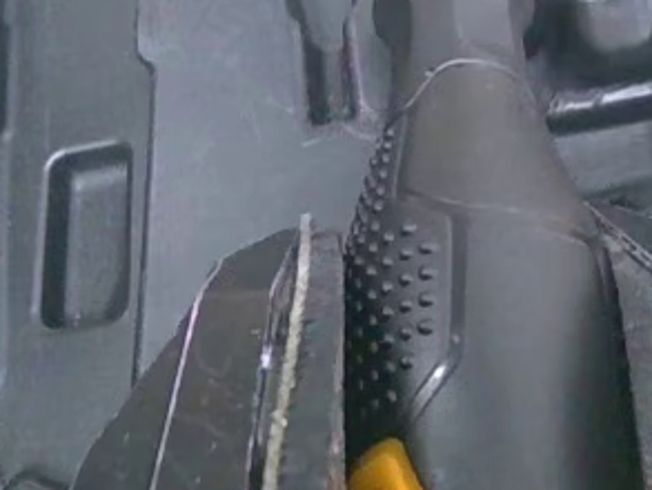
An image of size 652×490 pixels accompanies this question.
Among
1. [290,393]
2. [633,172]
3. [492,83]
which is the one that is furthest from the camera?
[633,172]

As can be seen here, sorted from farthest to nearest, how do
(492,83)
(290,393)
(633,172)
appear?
(633,172) → (492,83) → (290,393)

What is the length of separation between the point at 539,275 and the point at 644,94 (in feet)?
0.191

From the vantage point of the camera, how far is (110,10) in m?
0.152

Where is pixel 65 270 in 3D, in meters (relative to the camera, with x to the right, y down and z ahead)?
(-0.040, 0.004, 0.140)

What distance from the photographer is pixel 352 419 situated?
79 millimetres

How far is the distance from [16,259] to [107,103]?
2.8 cm

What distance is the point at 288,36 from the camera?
129 mm

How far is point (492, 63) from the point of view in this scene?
9.2 cm

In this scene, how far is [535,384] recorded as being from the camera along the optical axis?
0.239 feet

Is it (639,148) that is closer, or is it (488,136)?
(488,136)

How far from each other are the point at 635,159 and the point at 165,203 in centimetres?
6.6

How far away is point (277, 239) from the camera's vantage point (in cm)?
8.5

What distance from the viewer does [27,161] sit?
14.5 centimetres

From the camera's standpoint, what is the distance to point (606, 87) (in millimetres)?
125

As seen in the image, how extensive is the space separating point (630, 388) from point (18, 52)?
0.393 feet

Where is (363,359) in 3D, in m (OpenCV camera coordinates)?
(0.003, 0.010, 0.080)

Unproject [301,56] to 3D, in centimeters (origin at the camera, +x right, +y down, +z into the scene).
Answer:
(-0.4, -2.8, 12.7)

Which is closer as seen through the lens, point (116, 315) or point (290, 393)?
point (290, 393)

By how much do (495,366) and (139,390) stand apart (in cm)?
2.8

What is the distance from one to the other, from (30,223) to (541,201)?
89mm

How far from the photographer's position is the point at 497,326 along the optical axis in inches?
2.94
